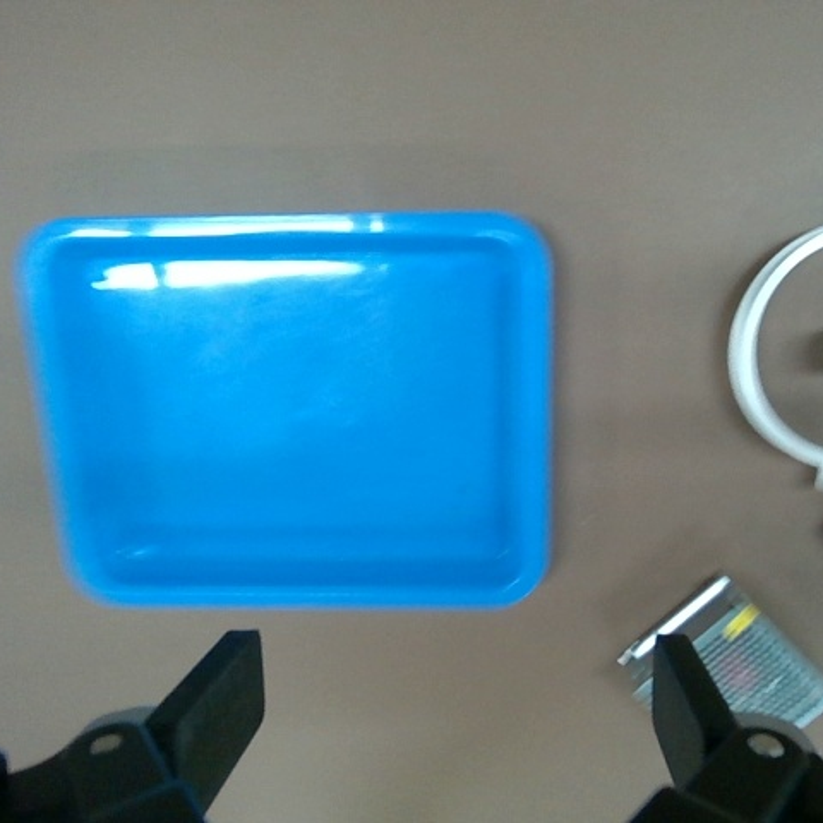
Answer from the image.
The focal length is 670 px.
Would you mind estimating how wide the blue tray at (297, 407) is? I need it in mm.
336mm
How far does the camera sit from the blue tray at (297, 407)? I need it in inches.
18.2in
